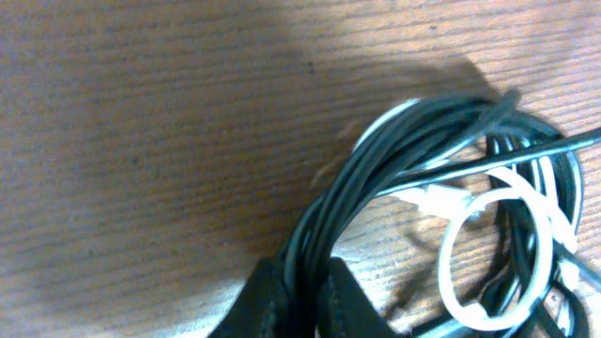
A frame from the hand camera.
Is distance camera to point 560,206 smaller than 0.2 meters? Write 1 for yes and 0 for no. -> 1
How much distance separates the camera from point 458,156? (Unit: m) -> About 0.11 meters.
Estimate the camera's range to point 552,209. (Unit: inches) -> About 4 inches.
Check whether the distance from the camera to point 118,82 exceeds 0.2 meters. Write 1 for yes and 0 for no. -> 0
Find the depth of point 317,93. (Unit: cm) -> About 10 centimeters.
